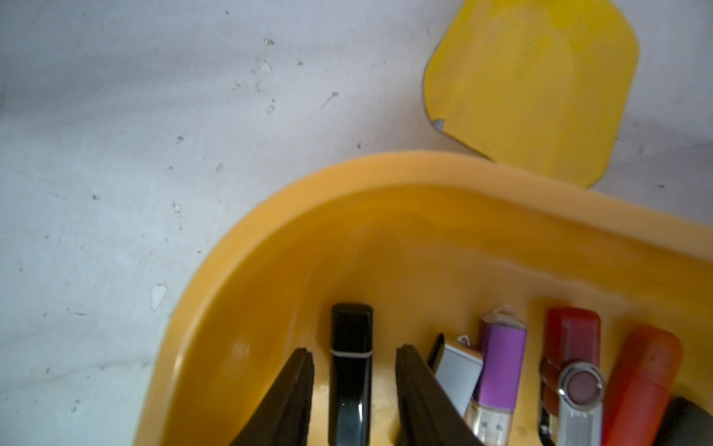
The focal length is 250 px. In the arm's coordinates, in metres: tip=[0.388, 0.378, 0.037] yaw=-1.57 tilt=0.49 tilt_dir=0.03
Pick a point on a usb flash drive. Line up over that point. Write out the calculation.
Usb flash drive: pixel (351, 332)
Spot straight below the gripper: (354, 358)
Offset right in the image ≈ -0.001 m
Offset up in the image ≈ 0.009 m
Image right, in the arm's axes = (cos(yaw), sin(yaw)) = (cos(-1.57), sin(-1.57)) = (0.001, -1.000)
Image up, in the arm's axes = (-sin(yaw), cos(yaw)) = (1.000, 0.001)
Move = offset right * image right + offset up * image up = -0.001 * (0.001, -1.000) + 0.009 * (1.000, 0.001) = (0.009, 0.001) m
New position = tip + move = (0.388, 0.378) + (0.009, 0.001) = (0.397, 0.379) m
Distance to move = sqrt(0.009^2 + 0.001^2) = 0.009 m
Lined up already (within 0.02 m)? 0.009 < 0.02, so yes
